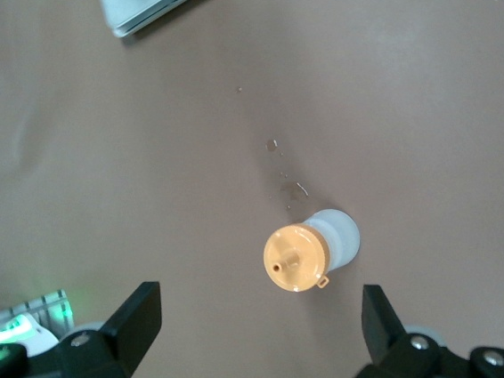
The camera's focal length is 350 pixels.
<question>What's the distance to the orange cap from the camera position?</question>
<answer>around 276 mm</answer>
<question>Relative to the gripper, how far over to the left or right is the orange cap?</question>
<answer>right: 20 mm</answer>
